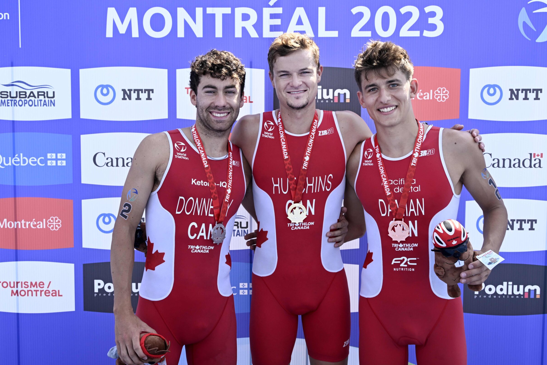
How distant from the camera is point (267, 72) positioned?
3070 millimetres

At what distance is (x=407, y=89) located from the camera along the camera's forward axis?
212cm

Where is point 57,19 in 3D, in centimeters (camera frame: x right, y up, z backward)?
(-170, 129, -311)

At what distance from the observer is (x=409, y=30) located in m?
3.00

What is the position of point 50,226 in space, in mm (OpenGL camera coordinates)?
(-1823, -362, -3231)

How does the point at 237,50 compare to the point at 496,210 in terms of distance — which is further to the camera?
the point at 237,50

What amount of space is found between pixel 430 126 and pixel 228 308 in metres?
1.54

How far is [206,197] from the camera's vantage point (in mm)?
2144

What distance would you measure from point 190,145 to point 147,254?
650 mm

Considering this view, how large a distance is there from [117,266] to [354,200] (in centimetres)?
143

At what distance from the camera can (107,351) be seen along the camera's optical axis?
130 inches

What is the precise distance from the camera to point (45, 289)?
328 centimetres

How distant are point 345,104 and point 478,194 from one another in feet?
4.26

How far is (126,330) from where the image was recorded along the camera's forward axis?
6.44 ft

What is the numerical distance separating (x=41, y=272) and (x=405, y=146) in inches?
119

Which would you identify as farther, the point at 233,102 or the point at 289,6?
the point at 289,6

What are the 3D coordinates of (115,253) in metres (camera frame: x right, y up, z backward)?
(-0.82, -0.37, -2.04)

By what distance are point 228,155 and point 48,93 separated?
1876 mm

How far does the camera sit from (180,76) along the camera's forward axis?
309 centimetres

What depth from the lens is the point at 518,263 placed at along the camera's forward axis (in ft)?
10.2
